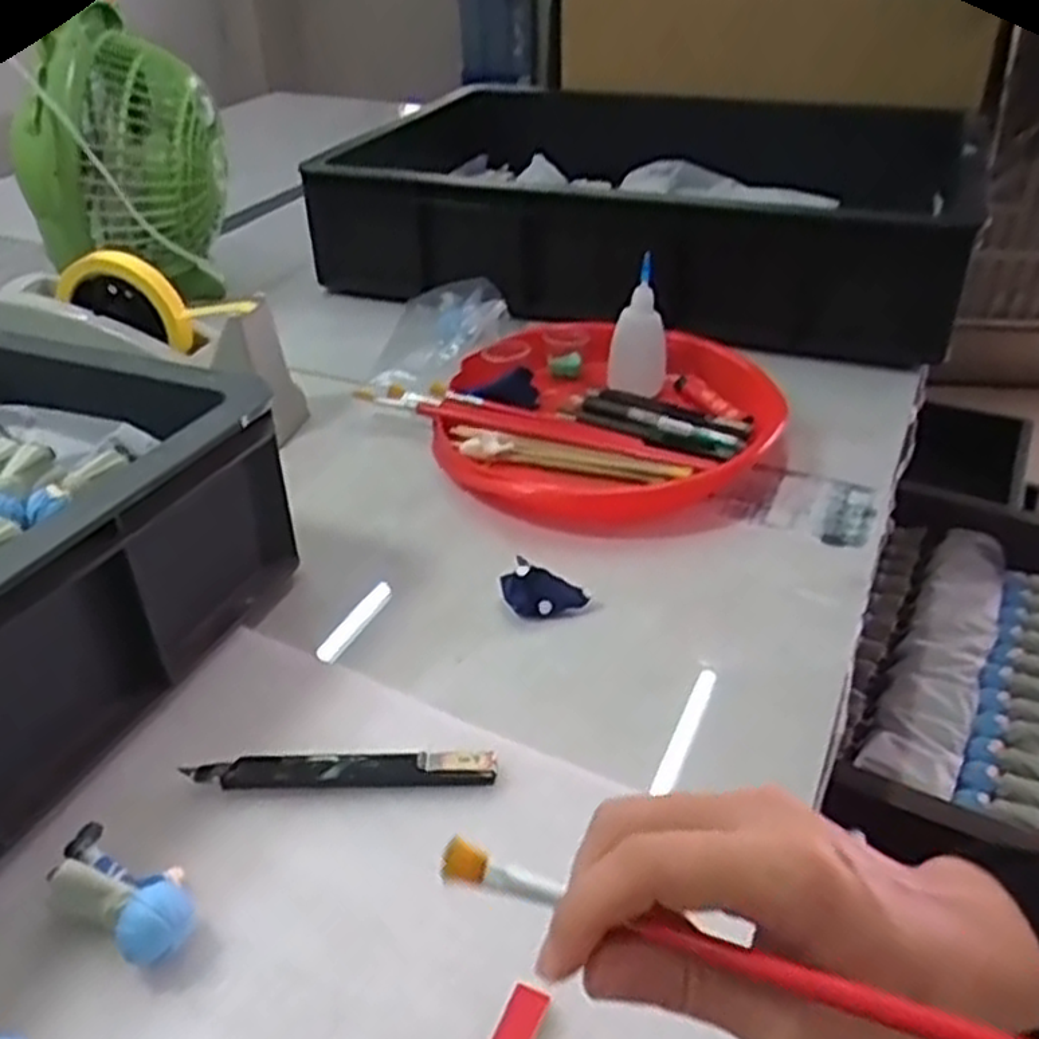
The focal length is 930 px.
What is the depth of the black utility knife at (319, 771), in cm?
42.2
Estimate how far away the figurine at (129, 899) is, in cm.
36.4
